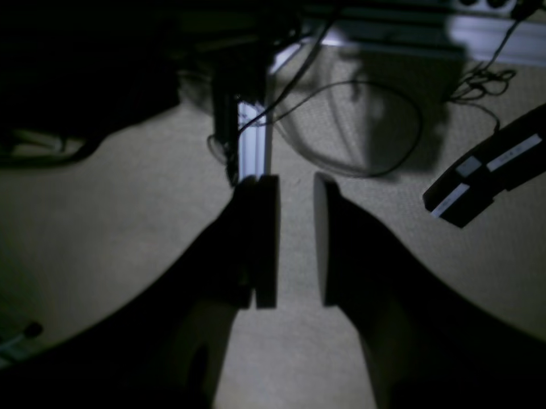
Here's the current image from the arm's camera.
From the viewpoint of this photo, point (356,158) is 31.5 in away.
From the lens, point (462,144) is about 29.4 in away.
Taking depth into account, point (437,158) and point (356,158) are 8.1 in apart.
Point (327,148) is at a depth of 31.3 in.
The estimated depth of point (292,122) from the camera is 30.4 in.
Point (437,158) lies at roughly 30.5 in from the camera.
Relative to the camera, point (347,162) sits at a depth of 31.8 in.
